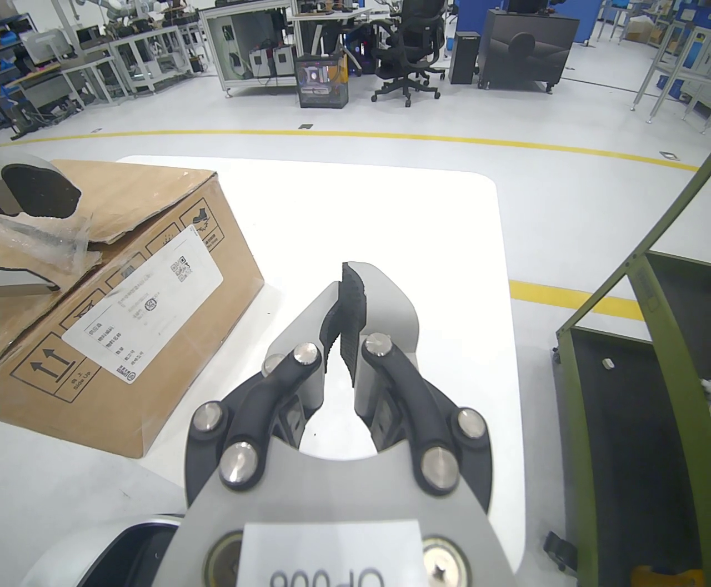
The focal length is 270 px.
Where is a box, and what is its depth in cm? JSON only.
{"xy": [128, 312], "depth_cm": 21.0}
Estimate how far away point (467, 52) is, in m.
2.794
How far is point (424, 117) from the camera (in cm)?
235.6
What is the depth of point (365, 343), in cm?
8.8
